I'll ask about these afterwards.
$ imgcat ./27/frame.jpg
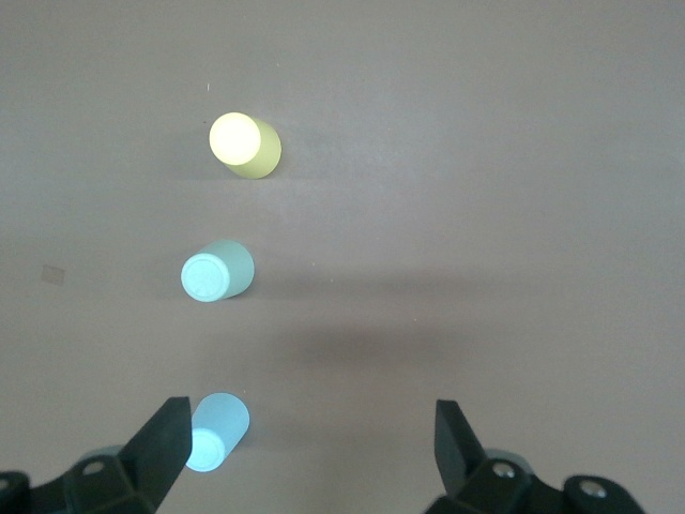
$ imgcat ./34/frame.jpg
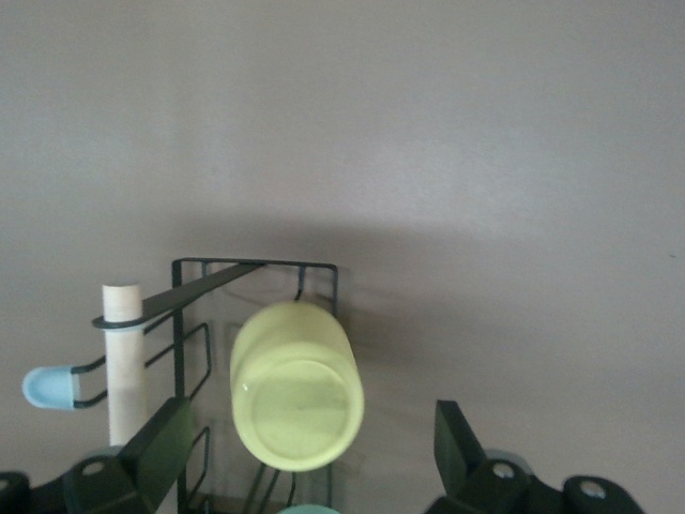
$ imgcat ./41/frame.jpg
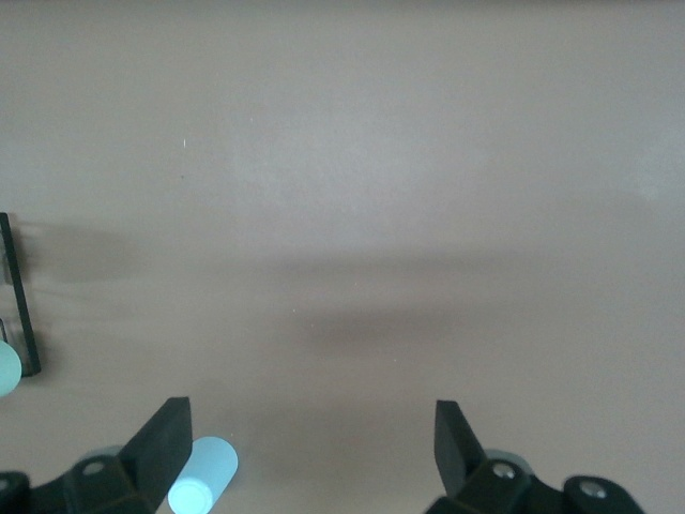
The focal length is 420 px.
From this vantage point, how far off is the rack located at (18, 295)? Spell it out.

Fifty-six centimetres.

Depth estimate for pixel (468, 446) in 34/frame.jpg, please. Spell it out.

Twelve centimetres.

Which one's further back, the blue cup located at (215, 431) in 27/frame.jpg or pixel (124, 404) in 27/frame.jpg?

Pixel (124, 404) in 27/frame.jpg.

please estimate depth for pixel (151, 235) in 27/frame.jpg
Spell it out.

Fifty-five centimetres.

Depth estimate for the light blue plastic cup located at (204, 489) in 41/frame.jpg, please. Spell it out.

Fifty-one centimetres.

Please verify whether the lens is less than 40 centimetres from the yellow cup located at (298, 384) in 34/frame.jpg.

Yes.

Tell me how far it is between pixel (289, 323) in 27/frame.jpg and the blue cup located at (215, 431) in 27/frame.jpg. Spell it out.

Sixteen centimetres.

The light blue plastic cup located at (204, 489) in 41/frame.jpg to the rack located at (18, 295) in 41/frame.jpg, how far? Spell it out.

Thirty-seven centimetres.

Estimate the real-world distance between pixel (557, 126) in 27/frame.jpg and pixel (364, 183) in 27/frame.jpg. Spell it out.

Twenty-six centimetres.

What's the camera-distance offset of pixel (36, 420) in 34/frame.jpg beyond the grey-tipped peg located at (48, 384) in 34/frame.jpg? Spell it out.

Eighteen centimetres.

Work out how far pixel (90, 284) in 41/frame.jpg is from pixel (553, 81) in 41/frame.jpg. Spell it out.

Sixty-seven centimetres.

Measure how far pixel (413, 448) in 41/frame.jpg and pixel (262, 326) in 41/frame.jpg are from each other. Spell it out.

Twenty-eight centimetres.

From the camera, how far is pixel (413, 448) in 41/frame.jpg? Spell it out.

Fifty-nine centimetres.

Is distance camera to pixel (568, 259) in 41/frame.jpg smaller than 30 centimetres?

No.

